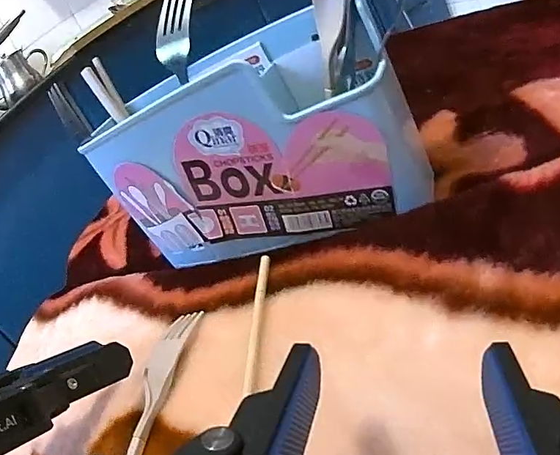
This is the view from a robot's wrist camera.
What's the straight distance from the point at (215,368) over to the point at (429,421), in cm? 11.0 cm
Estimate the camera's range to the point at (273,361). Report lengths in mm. 190 mm
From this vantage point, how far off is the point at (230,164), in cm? 22.9 cm
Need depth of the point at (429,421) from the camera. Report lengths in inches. 5.2 in
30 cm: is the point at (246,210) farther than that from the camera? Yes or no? No
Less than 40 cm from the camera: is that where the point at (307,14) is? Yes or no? Yes
